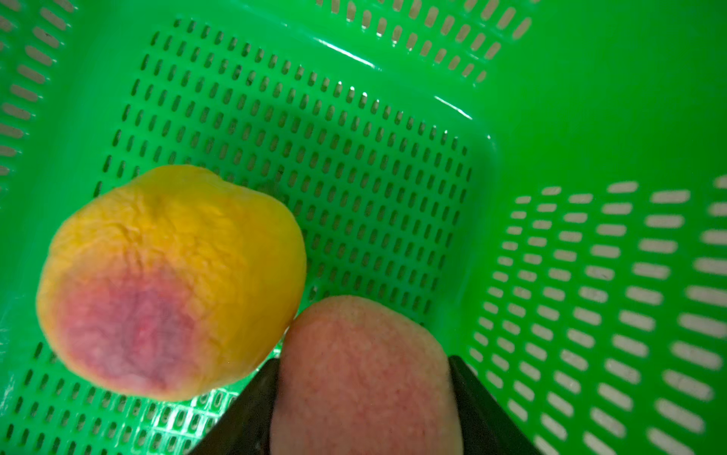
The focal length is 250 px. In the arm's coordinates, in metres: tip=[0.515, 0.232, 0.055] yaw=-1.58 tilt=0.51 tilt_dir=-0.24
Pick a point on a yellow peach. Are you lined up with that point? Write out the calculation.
Yellow peach: pixel (169, 276)
Going straight down, the gripper lands at: (363, 372)
Offset right in the image ~ -0.051 m
Offset up in the image ~ 0.038 m
Image right, in the arm's axes = (cos(yaw), sin(yaw)) = (cos(-1.58), sin(-1.58)) = (-0.009, -1.000)
Image up, in the arm's axes = (-sin(yaw), cos(yaw)) = (1.000, -0.009)
Move = offset right * image right + offset up * image up = -0.051 * (-0.009, -1.000) + 0.038 * (1.000, -0.009) = (0.038, 0.051) m
Target = tip + move = (0.515, 0.232) + (0.038, 0.051) = (0.553, 0.283) m
Length of the move = sqrt(0.038**2 + 0.051**2) = 0.064 m
Lined up (within 0.02 m)? 0.064 >= 0.02, so no
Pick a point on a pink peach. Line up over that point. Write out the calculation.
Pink peach: pixel (366, 375)
Going straight down, the gripper lands at: (363, 372)
Offset right in the image ~ -0.003 m
Offset up in the image ~ 0.014 m
Image right, in the arm's axes = (cos(yaw), sin(yaw)) = (cos(-1.58), sin(-1.58)) = (-0.009, -1.000)
Image up, in the arm's axes = (-sin(yaw), cos(yaw)) = (1.000, -0.009)
Move = offset right * image right + offset up * image up = -0.003 * (-0.009, -1.000) + 0.014 * (1.000, -0.009) = (0.014, 0.003) m
Target = tip + move = (0.515, 0.232) + (0.014, 0.003) = (0.529, 0.235) m
Length of the move = sqrt(0.014**2 + 0.003**2) = 0.014 m
Lined up before the move (within 0.02 m)? 0.014 < 0.02, so yes
